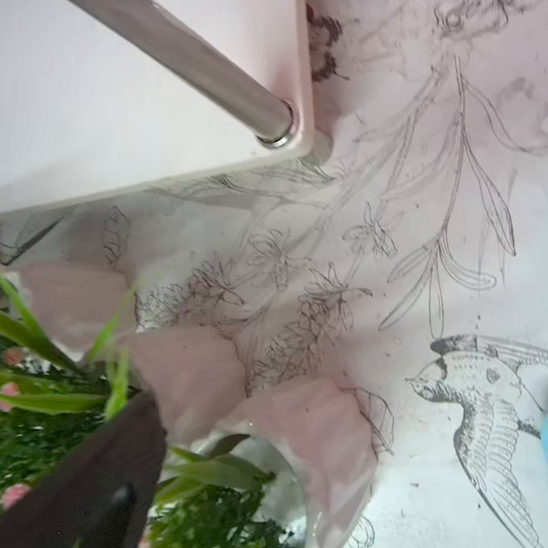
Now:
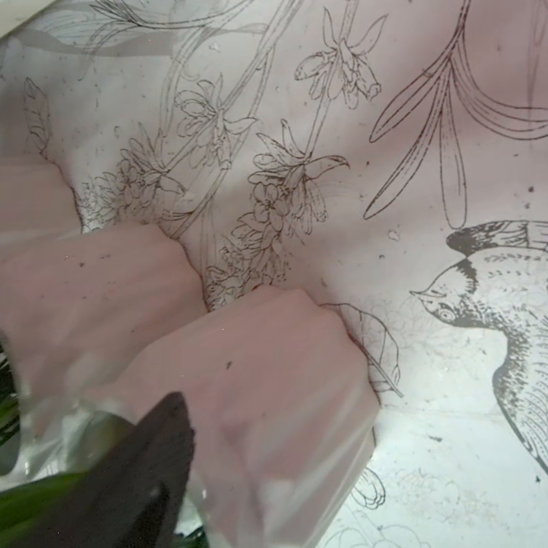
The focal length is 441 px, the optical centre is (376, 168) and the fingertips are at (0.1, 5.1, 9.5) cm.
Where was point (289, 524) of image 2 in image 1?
[339, 513]
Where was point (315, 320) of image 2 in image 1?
[341, 396]
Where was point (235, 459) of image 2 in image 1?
[317, 462]
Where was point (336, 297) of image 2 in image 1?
[354, 383]
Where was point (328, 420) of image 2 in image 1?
[357, 456]
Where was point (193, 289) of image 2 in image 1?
[240, 377]
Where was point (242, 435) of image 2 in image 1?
[320, 448]
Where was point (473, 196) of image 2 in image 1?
[447, 320]
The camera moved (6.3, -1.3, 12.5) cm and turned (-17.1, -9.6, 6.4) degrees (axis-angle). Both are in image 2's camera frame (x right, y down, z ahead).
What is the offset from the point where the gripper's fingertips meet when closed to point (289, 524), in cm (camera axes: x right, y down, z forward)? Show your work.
Match in image 1: (339, 513)
Lens distortion: small
Without the rotation = (339, 513) rotated by (17.1, 9.6, -6.4) degrees = (440, 336)
Disparity in y = 336 − 524 = -188 px
Pixels from centre = 336 − 168 = 168 px
Depth = (focal length × move down − pixels from centre × move ahead) / disparity = (441 × (-1.3) − 168 × 12.5) / (-188) = (-573.3 − 2100) / (-188) = -2673.3 / (-188) = 14.2 cm
Right of the camera ≈ -2.8 cm
Down from the camera ≈ 10.7 cm
From the fingertips = (right, down, depth) − fingertips = (-2.8, 10.7, 14.2) − (0.1, 5.1, 9.5) = (-2.9, 5.6, 4.7) cm
Between the fingers? no
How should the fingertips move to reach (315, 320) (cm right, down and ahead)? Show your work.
Match in image 1: (341, 396)
Lens distortion: small
Without the rotation = (341, 396) rotated by (17.1, 9.6, -6.4) degrees = (432, 247)
Disparity in x = 432 − 315 = 117 px
Pixels from centre = 432 − 376 = 56 px
Depth = (focal length × move right − pixels from centre × move ahead) / disparity = (441 × 6.3 − 56 × 12.5) / 117 = (2778.3 − 700) / 117 = 2078.3 / 117 = 17.8 cm
Right of the camera ≈ -2.5 cm
Down from the camera ≈ 5.7 cm
From the fingertips = (right, down, depth) − fingertips = (-2.5, 5.7, 17.8) − (0.1, 5.1, 9.5) = (-2.6, 0.6, 8.3) cm
Between the fingers? no
